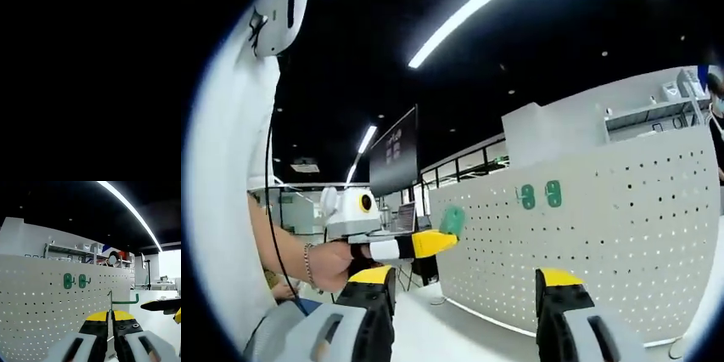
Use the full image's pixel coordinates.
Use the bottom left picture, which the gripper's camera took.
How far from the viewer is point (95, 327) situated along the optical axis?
0.232 feet

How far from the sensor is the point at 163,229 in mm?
2440

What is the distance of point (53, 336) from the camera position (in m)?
0.21

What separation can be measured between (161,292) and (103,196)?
2496 mm

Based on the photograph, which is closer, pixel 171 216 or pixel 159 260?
pixel 171 216

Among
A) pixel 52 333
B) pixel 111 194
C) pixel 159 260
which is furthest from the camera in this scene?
pixel 159 260

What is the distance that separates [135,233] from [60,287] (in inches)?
155.14

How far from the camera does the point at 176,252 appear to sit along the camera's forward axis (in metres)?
3.32

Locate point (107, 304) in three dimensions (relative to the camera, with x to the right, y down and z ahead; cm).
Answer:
(6.9, 14.0, 35.5)

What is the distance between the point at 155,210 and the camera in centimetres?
165.6

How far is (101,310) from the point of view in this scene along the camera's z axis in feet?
1.09

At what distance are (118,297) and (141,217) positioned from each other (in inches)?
93.86

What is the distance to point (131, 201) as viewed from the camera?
5.351ft

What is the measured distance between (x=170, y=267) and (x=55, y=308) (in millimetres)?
5639

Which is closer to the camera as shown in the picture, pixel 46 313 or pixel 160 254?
pixel 46 313

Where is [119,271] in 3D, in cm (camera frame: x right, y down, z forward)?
(13.9, 0.0, 41.3)

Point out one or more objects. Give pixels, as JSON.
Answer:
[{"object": "green hook", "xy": [123, 302]}]

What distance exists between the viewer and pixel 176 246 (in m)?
3.18
